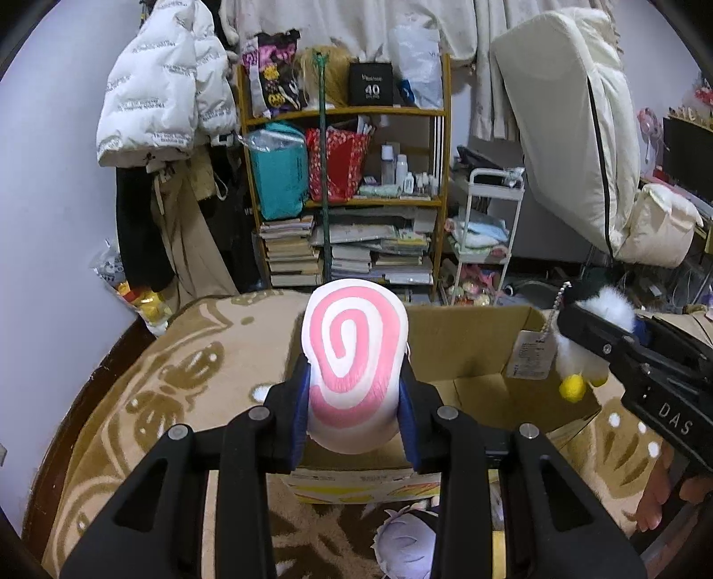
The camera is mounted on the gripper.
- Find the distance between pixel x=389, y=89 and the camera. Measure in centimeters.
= 72
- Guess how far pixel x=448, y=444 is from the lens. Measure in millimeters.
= 64
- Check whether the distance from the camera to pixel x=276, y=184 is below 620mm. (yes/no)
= No.
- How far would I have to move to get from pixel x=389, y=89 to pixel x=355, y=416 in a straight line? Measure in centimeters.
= 95
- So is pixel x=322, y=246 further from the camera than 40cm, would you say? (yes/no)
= Yes.
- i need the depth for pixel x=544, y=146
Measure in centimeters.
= 64
